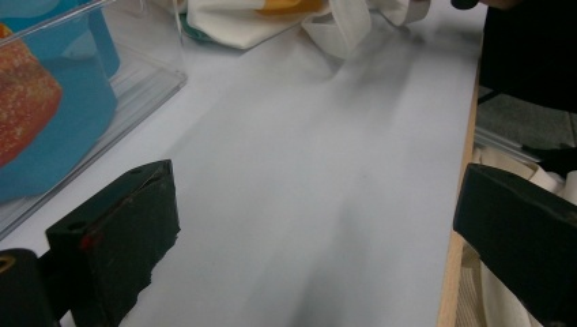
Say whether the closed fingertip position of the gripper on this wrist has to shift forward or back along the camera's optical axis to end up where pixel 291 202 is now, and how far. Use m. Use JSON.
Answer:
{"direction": "forward", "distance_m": 0.060}

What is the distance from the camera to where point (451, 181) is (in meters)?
0.20

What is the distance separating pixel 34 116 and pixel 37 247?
0.06 meters

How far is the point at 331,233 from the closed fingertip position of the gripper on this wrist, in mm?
62

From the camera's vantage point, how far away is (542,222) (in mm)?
61

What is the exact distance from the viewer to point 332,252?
156mm

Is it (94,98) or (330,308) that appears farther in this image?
(94,98)

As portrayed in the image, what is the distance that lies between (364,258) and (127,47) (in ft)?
0.58

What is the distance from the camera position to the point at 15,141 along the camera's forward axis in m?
0.13

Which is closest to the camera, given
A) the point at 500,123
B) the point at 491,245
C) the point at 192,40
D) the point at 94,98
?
the point at 491,245

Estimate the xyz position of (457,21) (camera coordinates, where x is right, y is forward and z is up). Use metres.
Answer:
(0.207, 0.354, 0.172)

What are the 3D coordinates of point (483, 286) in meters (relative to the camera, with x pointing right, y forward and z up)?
(0.134, 0.199, -0.084)

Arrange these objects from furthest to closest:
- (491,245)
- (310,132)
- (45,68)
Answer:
(310,132) > (45,68) > (491,245)

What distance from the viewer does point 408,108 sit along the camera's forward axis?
9.42 inches

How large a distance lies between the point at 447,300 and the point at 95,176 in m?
0.20

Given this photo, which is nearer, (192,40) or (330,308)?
(330,308)

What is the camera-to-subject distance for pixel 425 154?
8.26 inches

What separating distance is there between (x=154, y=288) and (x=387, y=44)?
292 millimetres

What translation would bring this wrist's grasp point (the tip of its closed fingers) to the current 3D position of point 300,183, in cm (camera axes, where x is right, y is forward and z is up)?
(-0.3, 6.8, -0.6)

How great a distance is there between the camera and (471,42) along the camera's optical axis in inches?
12.75

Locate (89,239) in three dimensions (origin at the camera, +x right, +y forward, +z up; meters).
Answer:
(-0.039, 0.058, -0.015)

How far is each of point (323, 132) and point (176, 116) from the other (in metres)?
0.10

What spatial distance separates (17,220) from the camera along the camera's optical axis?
5.69 inches

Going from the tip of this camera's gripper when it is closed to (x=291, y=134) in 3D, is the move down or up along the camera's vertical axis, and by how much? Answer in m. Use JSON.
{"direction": "up", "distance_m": 0.027}

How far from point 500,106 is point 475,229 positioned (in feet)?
5.15

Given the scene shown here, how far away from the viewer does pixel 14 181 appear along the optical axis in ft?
0.45

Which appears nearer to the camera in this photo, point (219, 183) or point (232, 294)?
point (232, 294)
